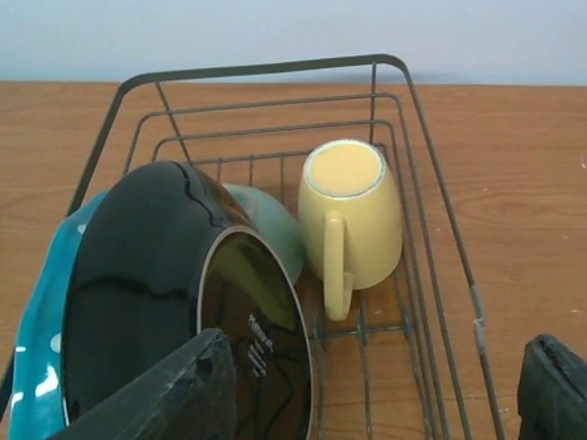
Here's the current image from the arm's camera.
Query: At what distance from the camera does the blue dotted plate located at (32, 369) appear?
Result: 19.5 centimeters
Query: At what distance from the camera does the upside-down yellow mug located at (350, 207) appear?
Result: 34.8 centimeters
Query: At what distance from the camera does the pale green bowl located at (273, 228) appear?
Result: 39.6 centimeters
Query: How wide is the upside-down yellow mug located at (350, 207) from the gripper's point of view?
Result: 7.5 centimeters
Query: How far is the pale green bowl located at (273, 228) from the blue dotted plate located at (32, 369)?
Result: 21.1 centimeters
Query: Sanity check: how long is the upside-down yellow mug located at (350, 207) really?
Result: 11.3 centimeters
